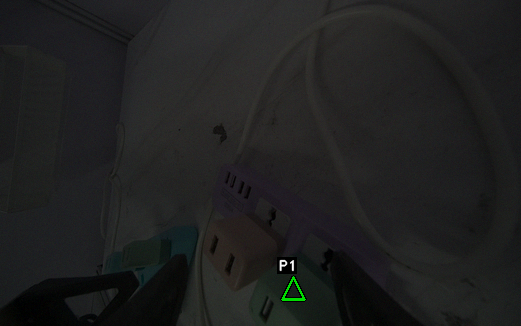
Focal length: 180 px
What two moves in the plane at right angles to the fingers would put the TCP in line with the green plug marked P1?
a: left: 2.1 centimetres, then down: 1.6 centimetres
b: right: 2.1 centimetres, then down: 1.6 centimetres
b
